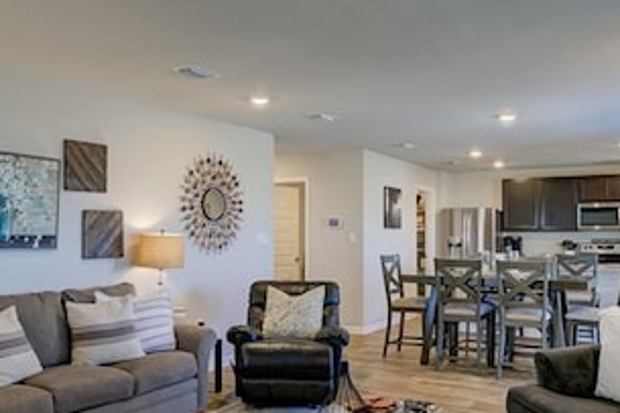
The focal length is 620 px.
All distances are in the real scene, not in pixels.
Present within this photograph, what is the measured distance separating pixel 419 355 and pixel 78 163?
3995mm

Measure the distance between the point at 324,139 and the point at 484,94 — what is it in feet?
8.47

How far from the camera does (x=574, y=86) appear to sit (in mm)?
4500

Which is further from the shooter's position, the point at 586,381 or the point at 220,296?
the point at 220,296

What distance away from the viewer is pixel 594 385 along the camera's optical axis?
312 centimetres

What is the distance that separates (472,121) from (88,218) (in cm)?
357

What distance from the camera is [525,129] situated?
632 centimetres

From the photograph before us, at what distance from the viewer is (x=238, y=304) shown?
245 inches

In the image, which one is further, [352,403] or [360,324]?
[360,324]

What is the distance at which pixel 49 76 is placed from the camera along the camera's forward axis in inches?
169

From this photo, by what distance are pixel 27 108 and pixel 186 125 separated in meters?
1.56

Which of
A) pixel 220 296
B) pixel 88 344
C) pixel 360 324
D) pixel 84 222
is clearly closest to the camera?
pixel 88 344

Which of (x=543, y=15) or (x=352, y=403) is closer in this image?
(x=352, y=403)

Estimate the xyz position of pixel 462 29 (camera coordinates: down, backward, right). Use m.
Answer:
(-0.93, -3.29, 0.81)

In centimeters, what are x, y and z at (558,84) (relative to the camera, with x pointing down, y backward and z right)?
(-87, -444, 179)

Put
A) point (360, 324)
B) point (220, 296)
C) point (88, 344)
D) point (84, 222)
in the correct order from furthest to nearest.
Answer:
point (360, 324), point (220, 296), point (84, 222), point (88, 344)

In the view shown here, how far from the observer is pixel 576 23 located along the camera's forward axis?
318 centimetres

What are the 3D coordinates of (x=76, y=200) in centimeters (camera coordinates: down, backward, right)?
(-4, -463, -174)

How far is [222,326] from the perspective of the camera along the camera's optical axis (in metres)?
6.01

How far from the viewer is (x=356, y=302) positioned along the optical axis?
7.93 meters

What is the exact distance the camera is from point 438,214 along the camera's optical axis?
34.6 ft

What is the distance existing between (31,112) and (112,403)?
208cm

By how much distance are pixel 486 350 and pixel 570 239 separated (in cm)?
471
